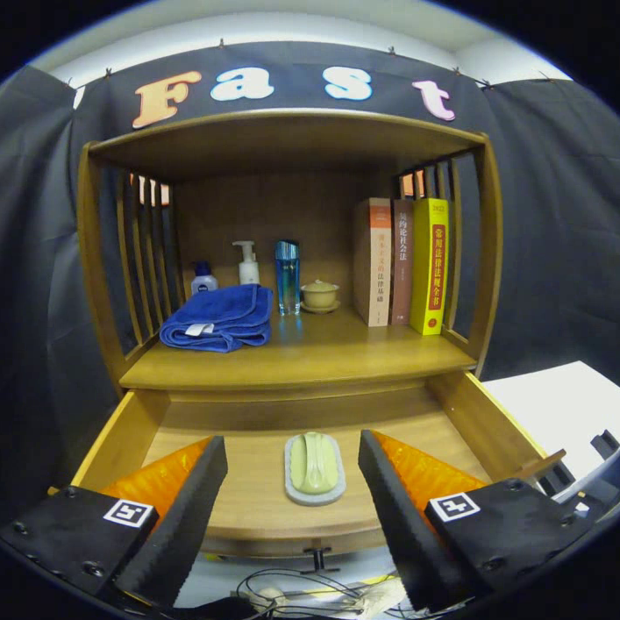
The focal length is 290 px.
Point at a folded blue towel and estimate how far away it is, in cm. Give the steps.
Pixel: (219, 320)
Endpoints: (167, 318), (270, 318)
Size in pixels = 270 - 167 = 103 px
Real size ≈ 18.2 cm
Distance = focal length * real size / size in pixels = 290 * 18.2 / 103 = 51.2 cm
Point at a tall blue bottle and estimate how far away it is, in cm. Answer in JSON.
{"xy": [288, 276], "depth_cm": 62.2}
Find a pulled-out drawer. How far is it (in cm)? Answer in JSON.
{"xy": [489, 421], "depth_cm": 30.7}
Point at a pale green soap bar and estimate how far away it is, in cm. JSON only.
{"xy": [313, 462], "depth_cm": 33.7}
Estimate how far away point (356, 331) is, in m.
0.522
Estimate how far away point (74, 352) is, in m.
0.820
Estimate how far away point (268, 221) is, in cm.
62.4
